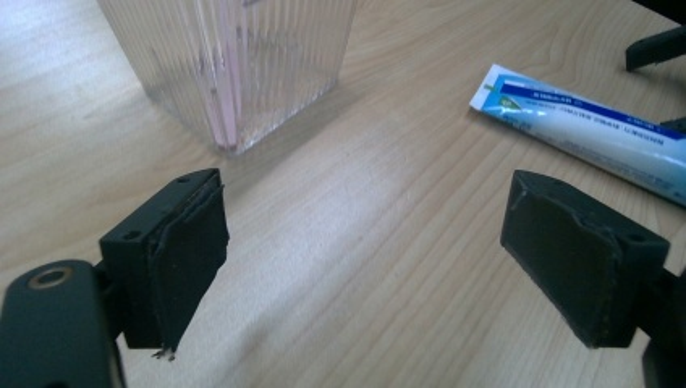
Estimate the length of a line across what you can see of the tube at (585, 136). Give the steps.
Physical size ~ 3.6 cm
Edge pixels: (576, 157), (599, 106)
Size in the image = sqrt((599 - 576)**2 + (157 - 106)**2) = 56 px
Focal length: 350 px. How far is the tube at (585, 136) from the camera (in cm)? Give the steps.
Depth = focal length * physical size / size in the image = 350 * 3.6 / 56 = 22.5 cm
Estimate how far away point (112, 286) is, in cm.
6.7
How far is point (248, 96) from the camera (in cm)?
17.5
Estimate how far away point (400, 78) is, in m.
0.253
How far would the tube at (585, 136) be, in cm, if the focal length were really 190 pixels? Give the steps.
Depth = focal length * physical size / size in the image = 190 * 3.6 / 56 = 12.2 cm
